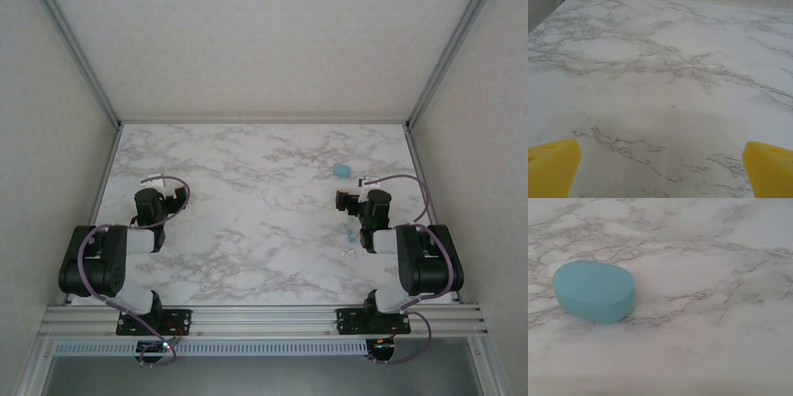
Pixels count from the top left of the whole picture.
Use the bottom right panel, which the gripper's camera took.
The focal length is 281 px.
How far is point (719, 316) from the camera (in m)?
0.201
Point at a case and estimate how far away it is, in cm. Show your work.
Pixel: (594, 290)
Opposite edges: (552, 281), (634, 300)
Apparent span = √((634 − 552)² + (300 − 281)²) = 84 px
True span ≈ 5.9 cm
Distance = focal length × true span / apparent span = 281 × 5.9 / 84 = 19.7 cm
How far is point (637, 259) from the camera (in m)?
0.244
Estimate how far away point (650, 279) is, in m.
0.228
